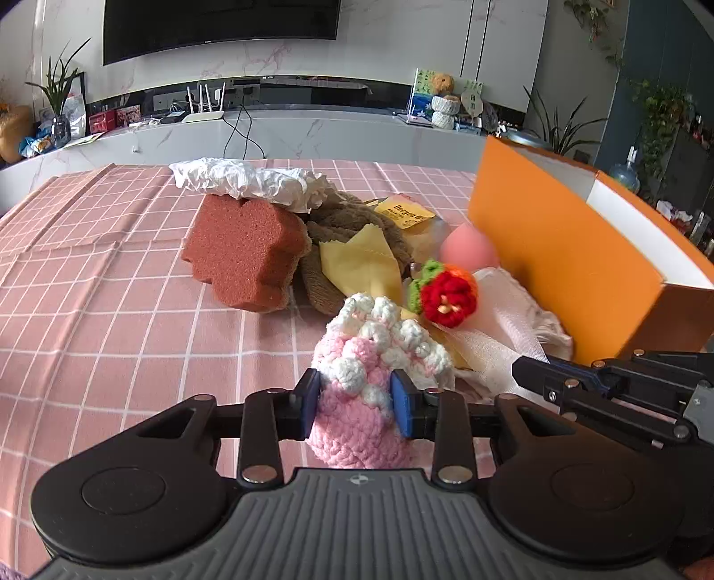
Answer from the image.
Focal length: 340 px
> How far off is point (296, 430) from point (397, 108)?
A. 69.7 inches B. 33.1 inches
A
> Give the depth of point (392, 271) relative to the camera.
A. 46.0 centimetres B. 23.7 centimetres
B
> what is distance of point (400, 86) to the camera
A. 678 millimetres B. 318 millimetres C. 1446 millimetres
C
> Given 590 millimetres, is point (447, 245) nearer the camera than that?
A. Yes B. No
A
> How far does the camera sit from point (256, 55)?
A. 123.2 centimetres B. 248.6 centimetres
A
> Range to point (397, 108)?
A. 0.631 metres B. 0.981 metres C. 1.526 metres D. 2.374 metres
C
